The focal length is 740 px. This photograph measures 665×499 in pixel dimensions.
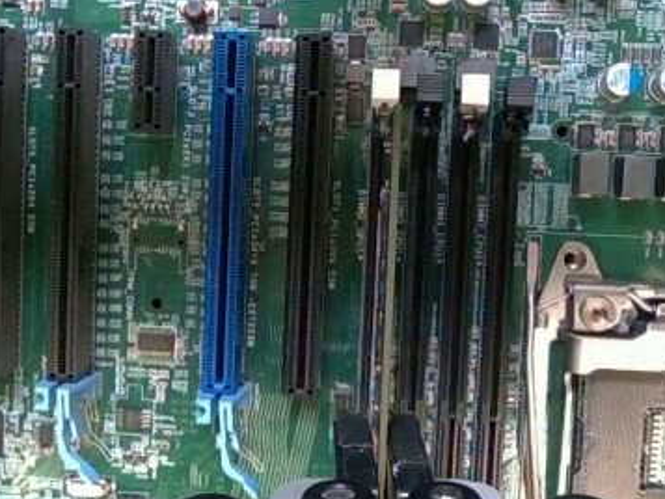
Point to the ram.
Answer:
(390, 296)

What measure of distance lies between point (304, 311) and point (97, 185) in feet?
0.211

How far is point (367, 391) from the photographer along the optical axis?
0.627 ft

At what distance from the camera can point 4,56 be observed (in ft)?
0.594

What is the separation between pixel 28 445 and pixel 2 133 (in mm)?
84

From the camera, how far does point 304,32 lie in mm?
186

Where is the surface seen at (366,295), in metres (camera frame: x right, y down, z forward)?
(0.008, 0.012, 0.189)

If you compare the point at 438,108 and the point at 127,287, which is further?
the point at 127,287

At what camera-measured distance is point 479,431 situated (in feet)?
0.616

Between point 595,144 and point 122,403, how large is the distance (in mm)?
140

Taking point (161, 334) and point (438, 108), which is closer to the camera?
point (438, 108)

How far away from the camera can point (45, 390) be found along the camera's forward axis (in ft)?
0.591

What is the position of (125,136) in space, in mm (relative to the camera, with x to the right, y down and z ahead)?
(-54, -30, 190)

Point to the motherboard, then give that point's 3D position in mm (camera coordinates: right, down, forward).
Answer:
(131,334), at (-53, 22, 194)

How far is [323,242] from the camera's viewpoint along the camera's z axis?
7.29 inches

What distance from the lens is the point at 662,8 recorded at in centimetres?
18.2

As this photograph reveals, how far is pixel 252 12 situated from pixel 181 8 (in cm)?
1.8

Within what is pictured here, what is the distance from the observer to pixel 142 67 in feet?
0.589
